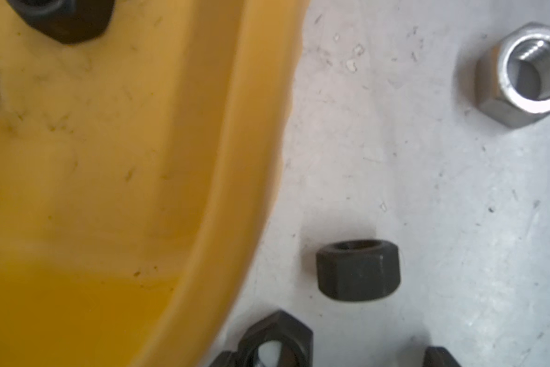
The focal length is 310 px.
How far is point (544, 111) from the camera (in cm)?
8.5
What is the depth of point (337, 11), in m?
0.097
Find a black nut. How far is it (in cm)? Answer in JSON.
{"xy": [64, 15], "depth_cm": 8.3}
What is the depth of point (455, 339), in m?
0.095
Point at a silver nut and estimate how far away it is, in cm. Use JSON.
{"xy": [527, 72], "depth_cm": 9.2}
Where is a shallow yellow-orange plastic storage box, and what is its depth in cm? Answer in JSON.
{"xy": [61, 227], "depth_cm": 9.4}
